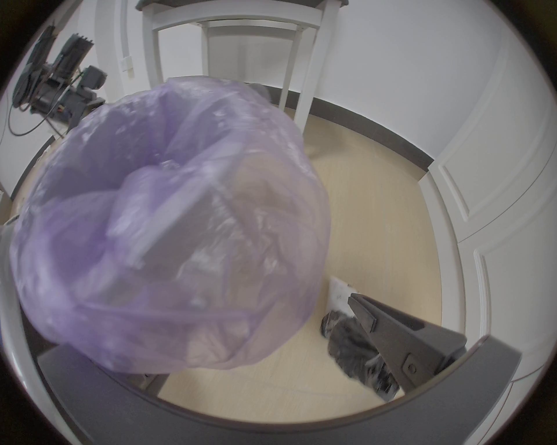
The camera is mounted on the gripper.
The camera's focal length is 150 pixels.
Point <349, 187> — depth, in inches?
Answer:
16.7 in from the camera.
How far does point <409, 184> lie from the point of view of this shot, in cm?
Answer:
Maybe 52.0 cm.
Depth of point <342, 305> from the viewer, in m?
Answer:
Looks like 0.206 m.
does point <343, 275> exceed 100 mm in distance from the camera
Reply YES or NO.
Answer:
YES
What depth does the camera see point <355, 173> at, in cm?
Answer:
46.9 cm from the camera.
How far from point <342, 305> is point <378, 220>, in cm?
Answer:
The distance is about 28.5 cm.
